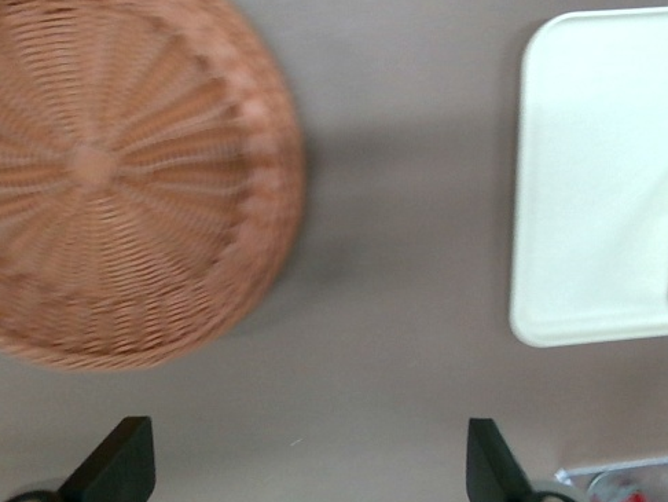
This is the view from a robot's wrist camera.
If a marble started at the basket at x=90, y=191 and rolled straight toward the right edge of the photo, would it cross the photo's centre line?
Yes.

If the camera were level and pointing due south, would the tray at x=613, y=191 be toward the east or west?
West.

